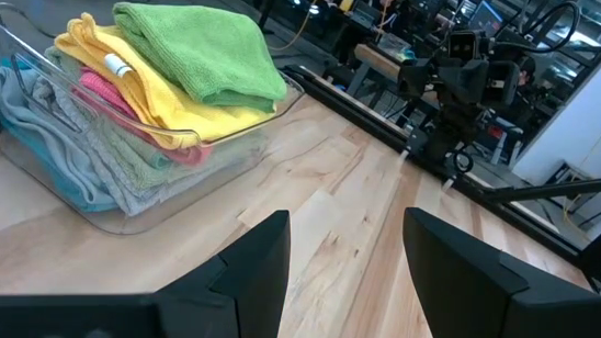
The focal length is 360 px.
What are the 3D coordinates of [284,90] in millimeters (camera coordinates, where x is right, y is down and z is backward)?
(-18, -89, -403)

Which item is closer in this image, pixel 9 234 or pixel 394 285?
pixel 9 234

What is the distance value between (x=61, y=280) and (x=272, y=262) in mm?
211

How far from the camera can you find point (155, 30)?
301mm

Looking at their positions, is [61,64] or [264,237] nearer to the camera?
[264,237]

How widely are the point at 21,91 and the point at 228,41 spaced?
7.07 inches

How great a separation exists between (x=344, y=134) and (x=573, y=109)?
255.5 cm

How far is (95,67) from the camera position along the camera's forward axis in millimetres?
270

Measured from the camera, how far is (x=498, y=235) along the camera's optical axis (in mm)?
616

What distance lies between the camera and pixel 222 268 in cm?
6.9

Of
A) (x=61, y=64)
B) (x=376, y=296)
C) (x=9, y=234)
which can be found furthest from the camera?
(x=376, y=296)

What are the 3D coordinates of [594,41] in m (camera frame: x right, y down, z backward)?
(2.003, -0.869, -2.307)

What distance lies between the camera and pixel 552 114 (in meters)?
2.48

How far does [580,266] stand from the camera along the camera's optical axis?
26.54 inches

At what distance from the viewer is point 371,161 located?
0.62m

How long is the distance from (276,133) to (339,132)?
169 mm

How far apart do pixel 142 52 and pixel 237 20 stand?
12.8cm

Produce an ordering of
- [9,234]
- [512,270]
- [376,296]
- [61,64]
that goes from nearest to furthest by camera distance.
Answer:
[512,270] → [9,234] → [61,64] → [376,296]

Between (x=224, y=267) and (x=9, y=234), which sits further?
(x=9, y=234)

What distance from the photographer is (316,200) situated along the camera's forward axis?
43.7 cm

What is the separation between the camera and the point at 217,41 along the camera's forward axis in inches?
13.71

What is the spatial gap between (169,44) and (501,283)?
308 millimetres

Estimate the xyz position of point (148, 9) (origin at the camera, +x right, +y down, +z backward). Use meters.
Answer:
(-0.135, -0.142, -0.316)
